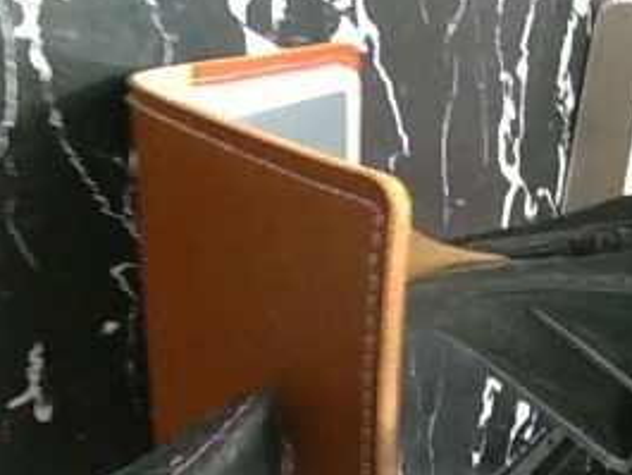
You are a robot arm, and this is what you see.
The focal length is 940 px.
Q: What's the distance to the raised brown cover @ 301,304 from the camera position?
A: 14.5 centimetres
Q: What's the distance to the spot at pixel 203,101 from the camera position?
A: 19.1 centimetres
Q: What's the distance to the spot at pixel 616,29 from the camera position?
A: 37.4 centimetres
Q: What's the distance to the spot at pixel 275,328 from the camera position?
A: 15.3 centimetres
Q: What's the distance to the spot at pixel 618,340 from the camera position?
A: 23.6 centimetres
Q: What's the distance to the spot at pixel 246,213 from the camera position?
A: 15.4 centimetres
